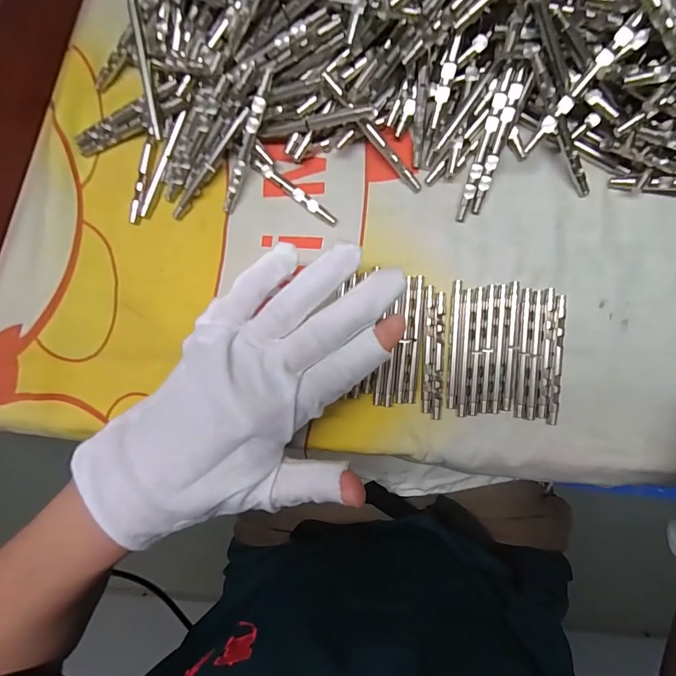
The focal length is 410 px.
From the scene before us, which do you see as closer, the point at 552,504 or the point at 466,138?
the point at 466,138

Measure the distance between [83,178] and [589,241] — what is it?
0.912 ft

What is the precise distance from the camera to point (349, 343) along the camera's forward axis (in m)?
0.19

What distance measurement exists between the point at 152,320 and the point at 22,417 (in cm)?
10.0

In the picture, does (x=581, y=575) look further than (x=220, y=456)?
Yes

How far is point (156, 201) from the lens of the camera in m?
0.24

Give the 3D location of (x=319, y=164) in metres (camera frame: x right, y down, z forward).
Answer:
(-0.009, -0.092, 0.231)

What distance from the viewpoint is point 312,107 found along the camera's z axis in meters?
0.21

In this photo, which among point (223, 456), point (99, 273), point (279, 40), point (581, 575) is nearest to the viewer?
point (223, 456)

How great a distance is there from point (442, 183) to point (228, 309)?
12.8cm

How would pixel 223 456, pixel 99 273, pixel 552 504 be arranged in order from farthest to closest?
pixel 552 504 → pixel 99 273 → pixel 223 456

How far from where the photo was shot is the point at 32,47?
9.32 inches

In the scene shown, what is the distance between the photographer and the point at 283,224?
0.23 meters

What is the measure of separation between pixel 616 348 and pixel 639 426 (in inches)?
1.75

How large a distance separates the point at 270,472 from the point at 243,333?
0.222ft

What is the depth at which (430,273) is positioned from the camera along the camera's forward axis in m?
0.22

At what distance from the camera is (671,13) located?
164mm

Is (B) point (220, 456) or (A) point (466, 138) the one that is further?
(A) point (466, 138)

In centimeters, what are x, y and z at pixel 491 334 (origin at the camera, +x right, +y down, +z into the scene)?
(8.3, -0.2, 21.4)

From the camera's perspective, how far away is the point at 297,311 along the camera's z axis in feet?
0.64

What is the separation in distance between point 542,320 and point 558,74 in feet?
0.36

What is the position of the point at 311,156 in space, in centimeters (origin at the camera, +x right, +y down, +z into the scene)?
(-1.3, -9.6, 23.0)

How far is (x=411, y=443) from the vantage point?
0.733 ft
